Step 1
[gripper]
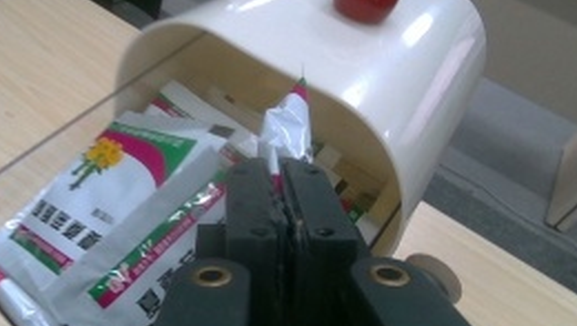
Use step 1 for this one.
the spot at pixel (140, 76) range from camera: 8 in
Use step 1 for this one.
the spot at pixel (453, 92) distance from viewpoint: 8 in
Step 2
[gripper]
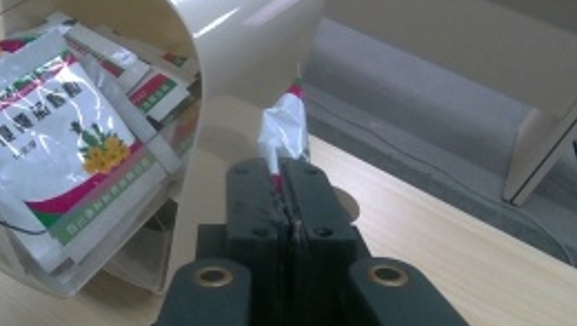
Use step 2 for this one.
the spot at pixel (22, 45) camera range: 8 in
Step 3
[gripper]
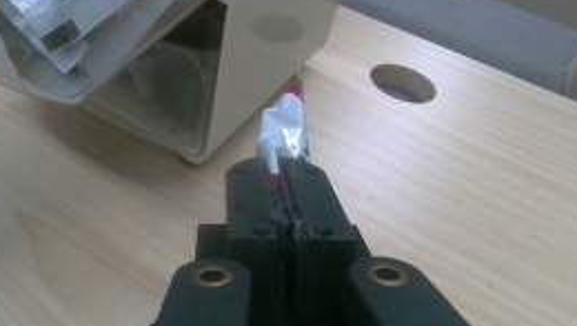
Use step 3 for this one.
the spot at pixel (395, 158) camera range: 12 in
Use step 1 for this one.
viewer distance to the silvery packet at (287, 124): 5 in
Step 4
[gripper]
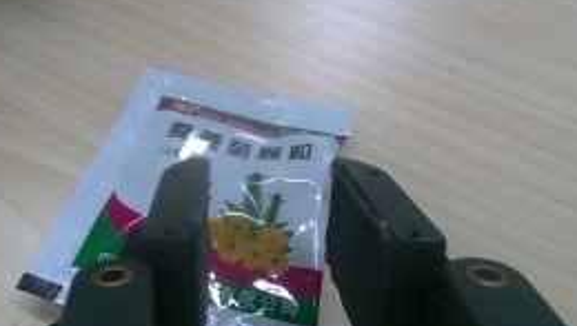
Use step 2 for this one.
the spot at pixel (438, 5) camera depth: 58 in
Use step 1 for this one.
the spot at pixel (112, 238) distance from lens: 5 in
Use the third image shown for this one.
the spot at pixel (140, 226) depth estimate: 9 in
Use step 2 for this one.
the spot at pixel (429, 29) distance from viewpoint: 60 in
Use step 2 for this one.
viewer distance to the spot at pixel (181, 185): 10 in
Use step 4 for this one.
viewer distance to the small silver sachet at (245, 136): 6 in
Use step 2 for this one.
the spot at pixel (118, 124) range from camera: 8 in
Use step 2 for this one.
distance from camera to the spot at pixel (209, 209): 12 in
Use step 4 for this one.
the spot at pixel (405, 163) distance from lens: 6 in
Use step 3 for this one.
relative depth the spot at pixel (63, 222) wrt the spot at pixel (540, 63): -67 in
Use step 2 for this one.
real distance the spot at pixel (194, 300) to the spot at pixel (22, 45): 8 in
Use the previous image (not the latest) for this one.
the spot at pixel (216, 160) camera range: 10 in
